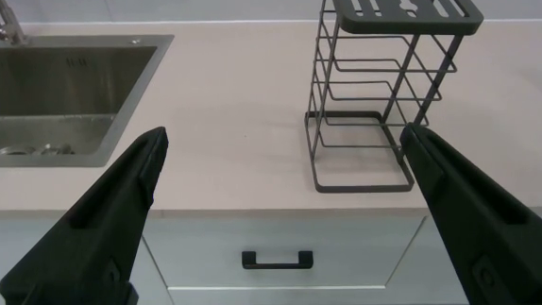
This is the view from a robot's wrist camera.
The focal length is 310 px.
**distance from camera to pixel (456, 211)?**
Looks like 9.5 centimetres.

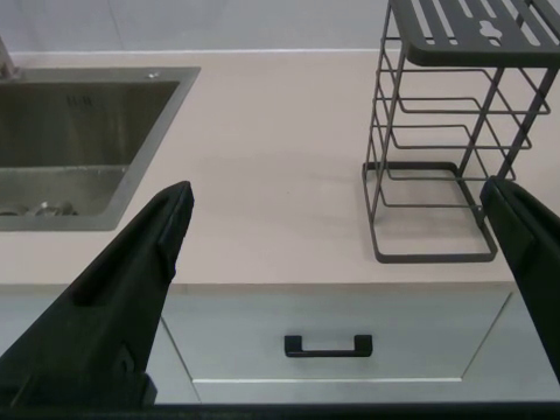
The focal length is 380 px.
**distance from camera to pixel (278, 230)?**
Looks like 40.2 centimetres.

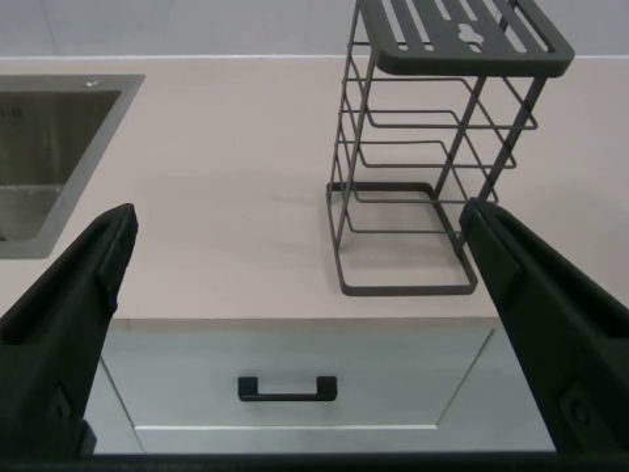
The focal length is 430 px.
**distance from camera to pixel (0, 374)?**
Looks like 6.5 centimetres.

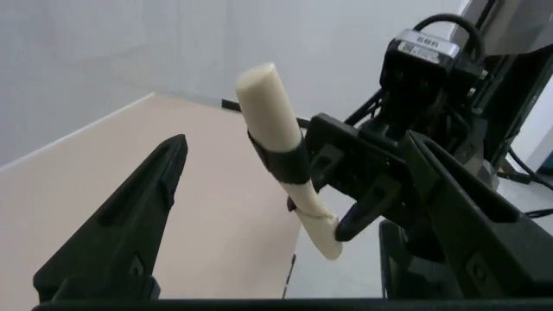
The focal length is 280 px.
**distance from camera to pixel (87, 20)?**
Looks like 69.8 centimetres.

